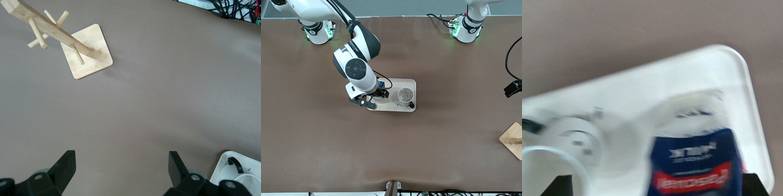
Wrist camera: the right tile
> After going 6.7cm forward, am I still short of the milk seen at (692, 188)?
No.
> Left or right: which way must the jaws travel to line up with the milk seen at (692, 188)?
Right, that's it.
